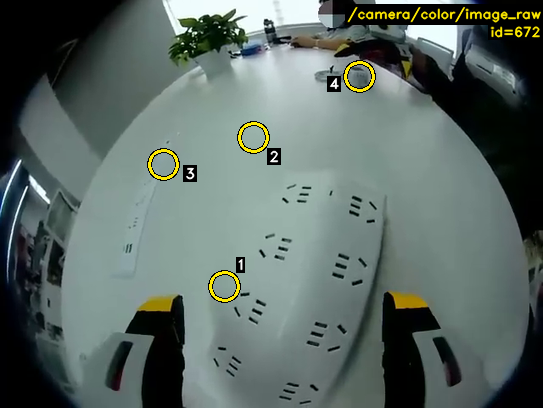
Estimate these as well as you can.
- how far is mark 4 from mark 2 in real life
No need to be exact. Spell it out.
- twenty-six centimetres
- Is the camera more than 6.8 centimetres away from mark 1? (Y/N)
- Y
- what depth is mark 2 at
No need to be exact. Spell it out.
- twenty-four centimetres
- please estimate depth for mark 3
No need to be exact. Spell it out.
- twenty-six centimetres
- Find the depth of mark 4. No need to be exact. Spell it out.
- twenty-five centimetres
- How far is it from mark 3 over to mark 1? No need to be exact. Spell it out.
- twenty-six centimetres
